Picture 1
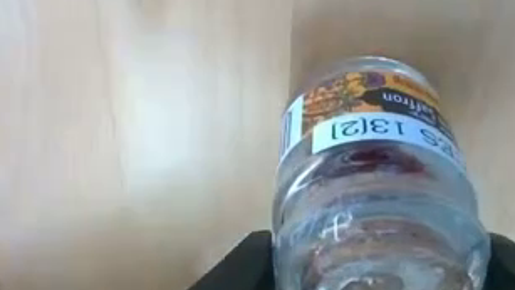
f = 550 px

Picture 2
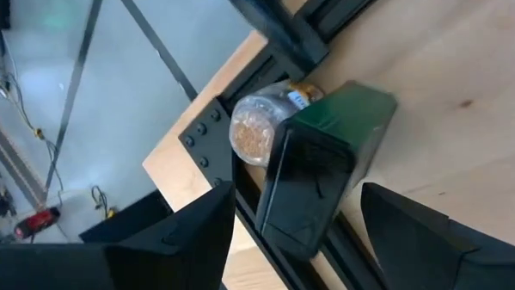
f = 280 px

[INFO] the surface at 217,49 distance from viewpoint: 128cm
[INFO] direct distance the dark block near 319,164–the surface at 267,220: 4cm
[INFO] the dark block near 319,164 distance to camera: 9cm
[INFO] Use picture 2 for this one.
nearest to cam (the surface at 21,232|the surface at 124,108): The surface at 124,108
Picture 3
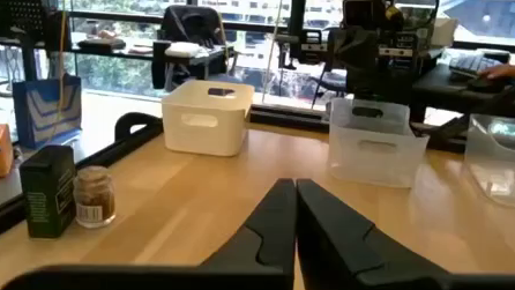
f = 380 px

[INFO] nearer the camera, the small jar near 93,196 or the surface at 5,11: The small jar near 93,196
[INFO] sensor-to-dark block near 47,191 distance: 36cm
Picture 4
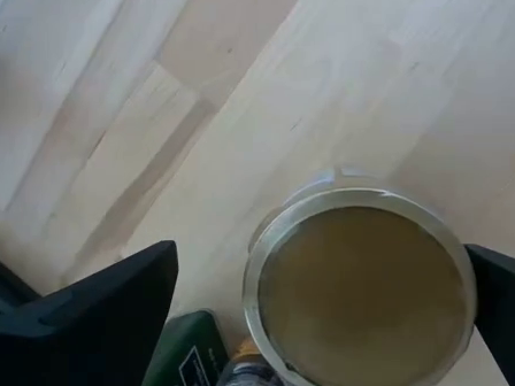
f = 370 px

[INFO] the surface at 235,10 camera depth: 20cm
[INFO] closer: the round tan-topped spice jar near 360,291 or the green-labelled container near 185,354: The round tan-topped spice jar
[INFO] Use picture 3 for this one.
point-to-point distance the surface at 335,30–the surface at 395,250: 54cm
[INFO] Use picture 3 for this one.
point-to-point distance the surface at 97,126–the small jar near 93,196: 280cm
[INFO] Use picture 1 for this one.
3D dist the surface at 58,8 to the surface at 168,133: 4cm
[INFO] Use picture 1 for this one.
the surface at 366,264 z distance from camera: 8cm
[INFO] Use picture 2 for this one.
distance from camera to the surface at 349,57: 15cm
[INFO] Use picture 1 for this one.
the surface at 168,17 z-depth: 13cm
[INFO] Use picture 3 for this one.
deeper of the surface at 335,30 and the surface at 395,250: The surface at 335,30
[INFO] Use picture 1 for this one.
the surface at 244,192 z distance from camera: 16cm
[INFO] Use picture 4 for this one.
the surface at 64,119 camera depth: 22cm
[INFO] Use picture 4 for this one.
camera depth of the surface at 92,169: 22cm
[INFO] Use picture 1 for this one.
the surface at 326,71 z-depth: 13cm
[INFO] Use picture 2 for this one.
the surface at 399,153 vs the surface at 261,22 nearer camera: The surface at 261,22
